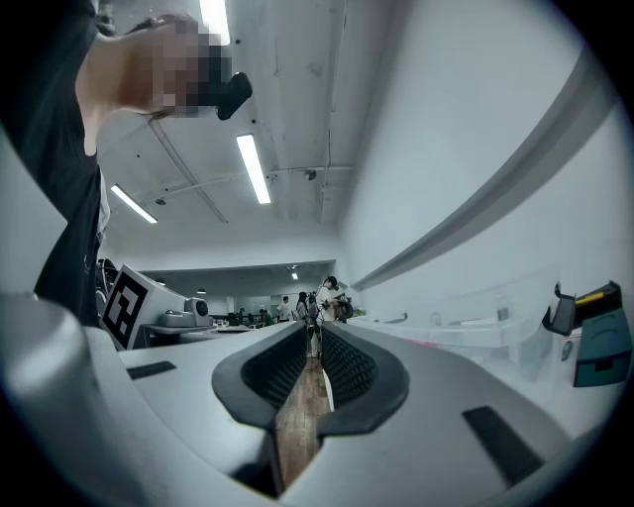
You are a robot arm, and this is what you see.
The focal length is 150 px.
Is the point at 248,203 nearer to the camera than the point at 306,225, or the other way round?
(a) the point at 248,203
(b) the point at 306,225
a
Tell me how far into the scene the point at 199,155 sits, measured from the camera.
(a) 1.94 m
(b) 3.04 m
a
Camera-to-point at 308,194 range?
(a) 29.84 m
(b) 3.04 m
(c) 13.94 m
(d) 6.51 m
b
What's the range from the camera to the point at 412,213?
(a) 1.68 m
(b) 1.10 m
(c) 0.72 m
b
